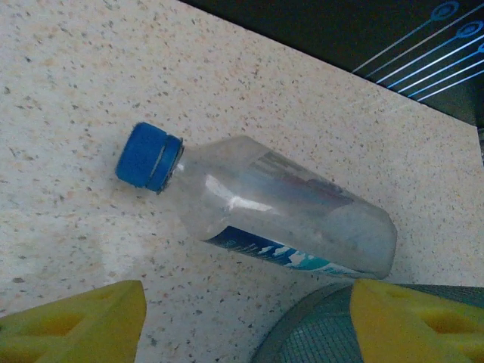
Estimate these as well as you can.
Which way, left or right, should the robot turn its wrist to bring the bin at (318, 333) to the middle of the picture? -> right
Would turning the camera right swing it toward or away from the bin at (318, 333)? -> toward
